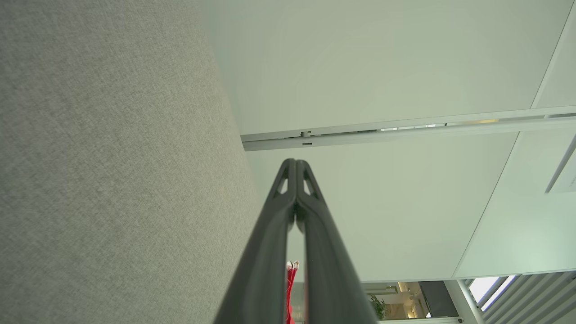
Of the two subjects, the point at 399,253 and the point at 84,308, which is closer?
the point at 84,308

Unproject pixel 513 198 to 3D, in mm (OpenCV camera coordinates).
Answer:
(901, 177, 828)

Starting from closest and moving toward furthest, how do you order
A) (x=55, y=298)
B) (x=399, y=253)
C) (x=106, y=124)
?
(x=55, y=298)
(x=106, y=124)
(x=399, y=253)

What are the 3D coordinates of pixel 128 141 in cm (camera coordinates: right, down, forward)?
(-12.1, -1.0, 16.6)

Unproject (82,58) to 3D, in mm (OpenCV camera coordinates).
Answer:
(-131, -62, 135)

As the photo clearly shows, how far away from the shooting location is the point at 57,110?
0.395 ft

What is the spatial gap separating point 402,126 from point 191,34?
0.654 meters

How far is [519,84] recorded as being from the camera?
623mm

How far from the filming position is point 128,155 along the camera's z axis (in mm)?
166

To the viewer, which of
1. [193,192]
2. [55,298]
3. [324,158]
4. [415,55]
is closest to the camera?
[55,298]

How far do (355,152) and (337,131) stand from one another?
0.339 feet

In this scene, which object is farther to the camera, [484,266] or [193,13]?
[484,266]

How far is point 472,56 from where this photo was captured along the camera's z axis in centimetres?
59.1

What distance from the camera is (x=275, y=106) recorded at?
27.38 inches

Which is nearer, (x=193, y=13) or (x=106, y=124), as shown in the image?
(x=106, y=124)

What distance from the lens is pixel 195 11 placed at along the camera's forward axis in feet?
0.906

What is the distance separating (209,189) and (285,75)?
1.518 feet

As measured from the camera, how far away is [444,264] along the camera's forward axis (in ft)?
3.420

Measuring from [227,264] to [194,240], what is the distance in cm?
9.7

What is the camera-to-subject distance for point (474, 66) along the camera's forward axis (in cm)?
60.4

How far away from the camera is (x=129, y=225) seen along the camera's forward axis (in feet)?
0.538

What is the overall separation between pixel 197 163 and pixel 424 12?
25.15 inches

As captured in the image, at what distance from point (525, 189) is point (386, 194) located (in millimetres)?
547
